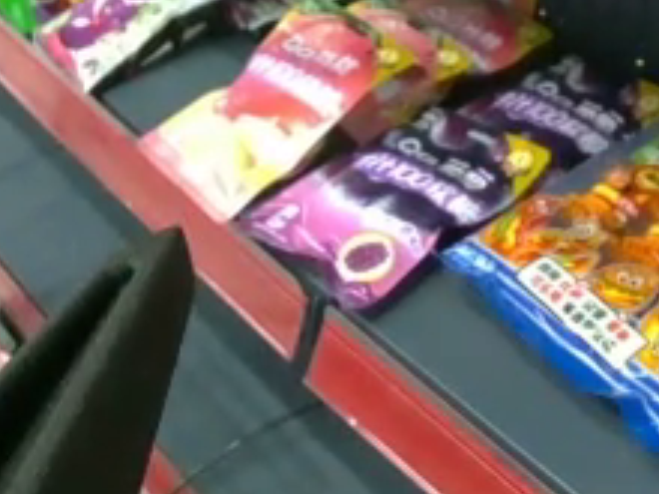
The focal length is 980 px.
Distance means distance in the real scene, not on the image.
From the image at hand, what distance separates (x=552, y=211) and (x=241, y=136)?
21.3cm

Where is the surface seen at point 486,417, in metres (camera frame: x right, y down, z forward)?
(0.074, 0.080, 0.454)

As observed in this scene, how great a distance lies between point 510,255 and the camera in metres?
0.482

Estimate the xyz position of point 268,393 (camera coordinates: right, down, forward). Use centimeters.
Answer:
(-5.6, 14.6, 100.0)

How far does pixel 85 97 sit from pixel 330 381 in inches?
11.76

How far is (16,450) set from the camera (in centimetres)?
9.7

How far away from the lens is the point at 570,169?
0.553 meters

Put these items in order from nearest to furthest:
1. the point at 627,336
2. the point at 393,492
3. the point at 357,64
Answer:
the point at 627,336 → the point at 357,64 → the point at 393,492

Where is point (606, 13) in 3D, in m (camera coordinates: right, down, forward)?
(0.188, -0.158, 0.657)

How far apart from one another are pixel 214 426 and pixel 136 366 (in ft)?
2.922

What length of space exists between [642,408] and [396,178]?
8.50 inches

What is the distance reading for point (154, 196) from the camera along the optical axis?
0.653 meters

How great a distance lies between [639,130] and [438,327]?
19.0cm

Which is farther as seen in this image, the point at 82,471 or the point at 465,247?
the point at 465,247

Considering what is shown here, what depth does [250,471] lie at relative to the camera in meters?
0.948

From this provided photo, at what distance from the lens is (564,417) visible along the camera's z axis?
44.3 cm

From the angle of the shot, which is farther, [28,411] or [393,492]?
[393,492]

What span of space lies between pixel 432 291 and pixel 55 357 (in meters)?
0.413

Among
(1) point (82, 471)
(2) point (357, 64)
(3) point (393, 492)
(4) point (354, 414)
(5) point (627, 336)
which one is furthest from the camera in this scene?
(3) point (393, 492)

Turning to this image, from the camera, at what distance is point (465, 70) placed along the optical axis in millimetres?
648

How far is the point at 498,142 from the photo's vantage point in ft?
1.906

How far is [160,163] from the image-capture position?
0.641m
